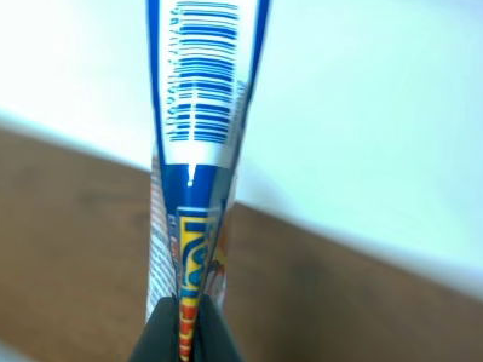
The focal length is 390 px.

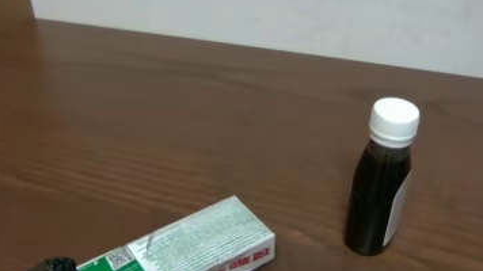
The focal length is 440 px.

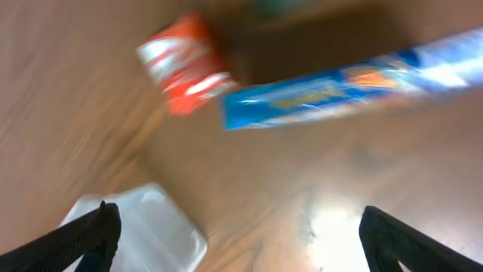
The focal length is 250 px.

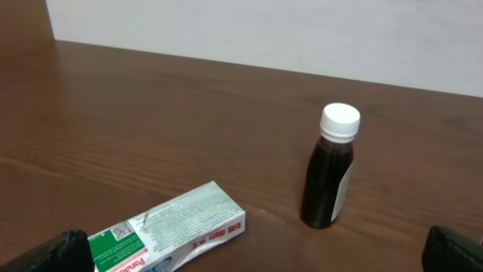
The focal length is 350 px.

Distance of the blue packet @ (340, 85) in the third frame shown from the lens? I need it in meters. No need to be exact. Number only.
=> 0.14
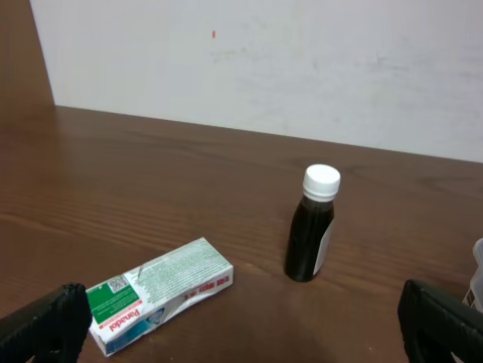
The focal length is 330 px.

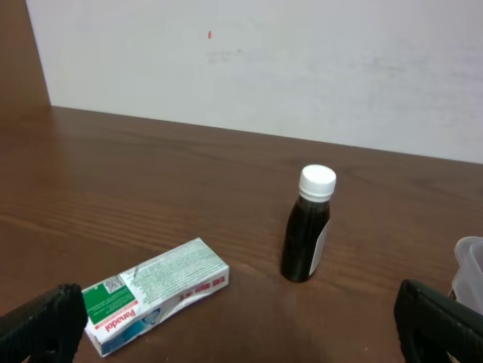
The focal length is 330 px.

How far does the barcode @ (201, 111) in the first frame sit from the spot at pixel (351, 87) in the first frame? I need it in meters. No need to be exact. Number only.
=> 0.43
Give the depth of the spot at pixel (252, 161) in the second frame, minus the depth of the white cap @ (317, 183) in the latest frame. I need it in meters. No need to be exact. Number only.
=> 0.14
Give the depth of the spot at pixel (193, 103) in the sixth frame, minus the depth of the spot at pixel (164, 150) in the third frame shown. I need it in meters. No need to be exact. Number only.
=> 0.31
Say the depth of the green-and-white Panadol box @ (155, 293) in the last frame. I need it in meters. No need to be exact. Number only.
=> 0.26
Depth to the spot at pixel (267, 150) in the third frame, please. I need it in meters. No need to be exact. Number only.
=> 0.27
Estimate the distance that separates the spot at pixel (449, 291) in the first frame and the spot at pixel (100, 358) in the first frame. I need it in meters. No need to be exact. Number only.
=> 0.50
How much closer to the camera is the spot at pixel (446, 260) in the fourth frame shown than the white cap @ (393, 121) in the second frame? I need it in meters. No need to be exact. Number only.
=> 0.18
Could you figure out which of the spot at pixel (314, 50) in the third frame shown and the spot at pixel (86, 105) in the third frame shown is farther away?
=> spot at pixel (86, 105) in the third frame shown
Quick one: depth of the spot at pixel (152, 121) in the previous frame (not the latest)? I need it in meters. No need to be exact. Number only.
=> 0.65
